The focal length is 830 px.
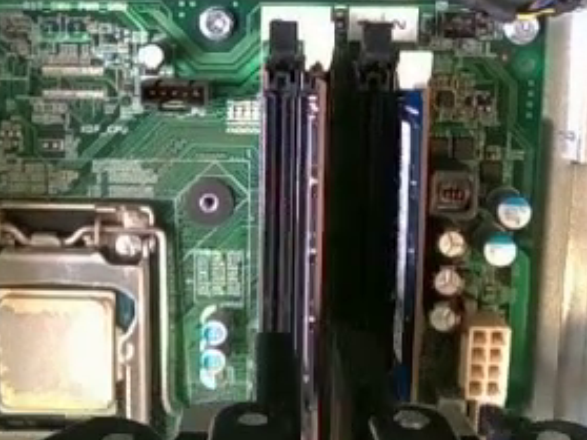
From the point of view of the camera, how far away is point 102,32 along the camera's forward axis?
7.61 inches

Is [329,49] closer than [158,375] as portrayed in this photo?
Yes

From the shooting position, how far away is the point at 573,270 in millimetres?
228

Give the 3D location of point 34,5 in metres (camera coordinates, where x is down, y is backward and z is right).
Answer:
(-0.051, -0.191, -0.062)

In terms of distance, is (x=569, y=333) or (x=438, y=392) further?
(x=569, y=333)

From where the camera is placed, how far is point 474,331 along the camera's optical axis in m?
0.21

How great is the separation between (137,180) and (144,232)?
0.042ft

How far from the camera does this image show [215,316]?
210 mm

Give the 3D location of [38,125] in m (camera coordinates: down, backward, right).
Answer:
(-0.023, -0.198, -0.062)

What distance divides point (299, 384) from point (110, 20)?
100 mm

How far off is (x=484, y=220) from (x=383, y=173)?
34 millimetres

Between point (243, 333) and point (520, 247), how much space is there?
0.237ft

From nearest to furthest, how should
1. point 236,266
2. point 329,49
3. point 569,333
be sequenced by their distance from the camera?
point 329,49 → point 236,266 → point 569,333

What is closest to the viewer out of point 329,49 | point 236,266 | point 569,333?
point 329,49

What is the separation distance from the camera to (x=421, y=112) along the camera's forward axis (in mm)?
176

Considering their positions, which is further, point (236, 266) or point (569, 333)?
point (569, 333)

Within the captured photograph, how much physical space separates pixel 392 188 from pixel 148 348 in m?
0.07

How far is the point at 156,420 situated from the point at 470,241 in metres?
0.09

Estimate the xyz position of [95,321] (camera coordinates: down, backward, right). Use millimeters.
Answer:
(25, -205, -49)

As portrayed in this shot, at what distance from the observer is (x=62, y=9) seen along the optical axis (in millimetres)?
192

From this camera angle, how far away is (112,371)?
8.23 inches

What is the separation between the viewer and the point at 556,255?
8.82 inches

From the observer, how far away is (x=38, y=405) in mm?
211
